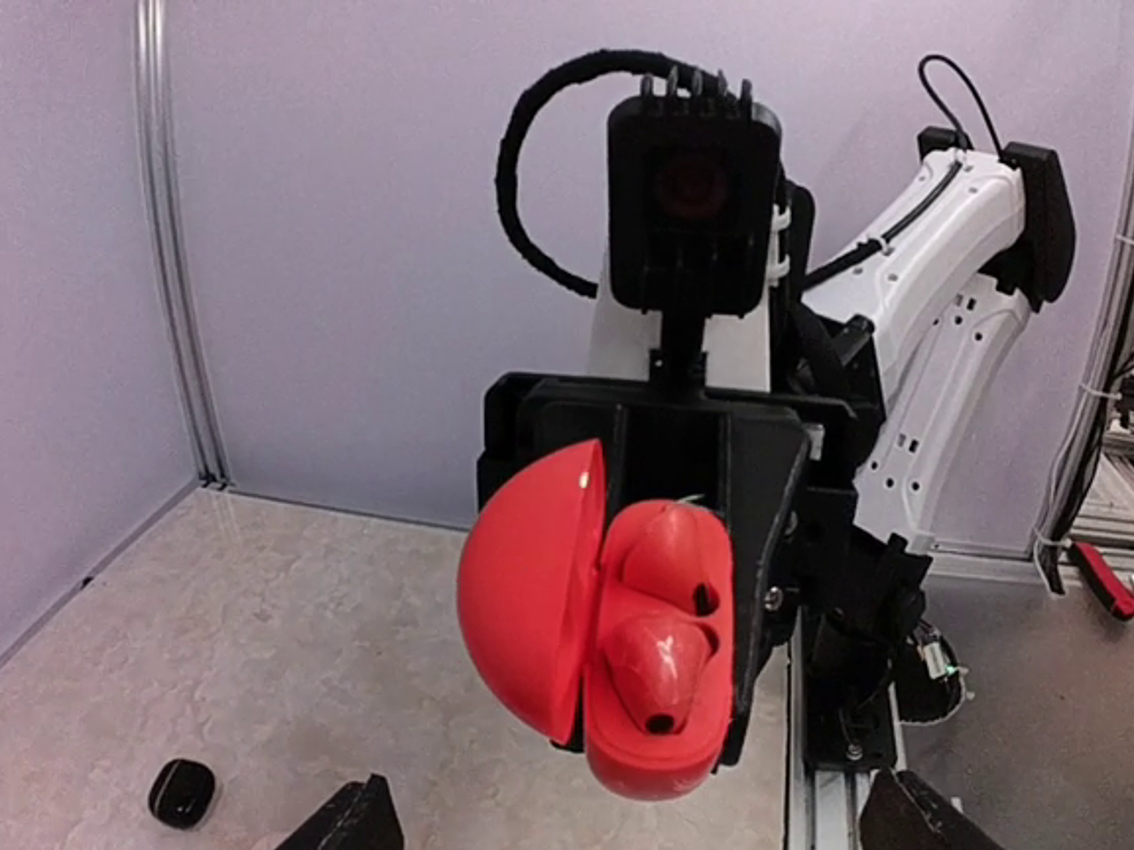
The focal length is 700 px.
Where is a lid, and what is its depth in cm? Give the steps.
Position in the image: (532, 549)
Opposite edges: (460, 576), (592, 593)
Apparent span = sqrt((592 - 460)^2 + (593 - 576)^2) = 133 px
Physical span ≈ 1.8 cm
Depth = focal length * physical span / apparent span = 700 * 1.8 / 133 = 9.5 cm
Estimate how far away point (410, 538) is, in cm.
69.4
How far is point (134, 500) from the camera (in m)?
0.693
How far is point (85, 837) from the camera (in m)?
0.344
